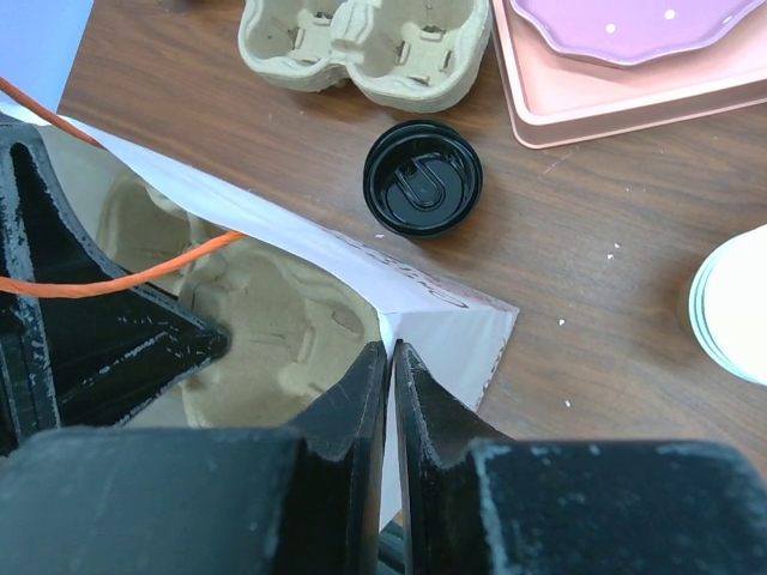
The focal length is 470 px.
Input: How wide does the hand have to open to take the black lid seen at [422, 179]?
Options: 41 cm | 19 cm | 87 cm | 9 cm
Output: 9 cm
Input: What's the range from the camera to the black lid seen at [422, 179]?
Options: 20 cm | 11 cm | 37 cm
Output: 37 cm
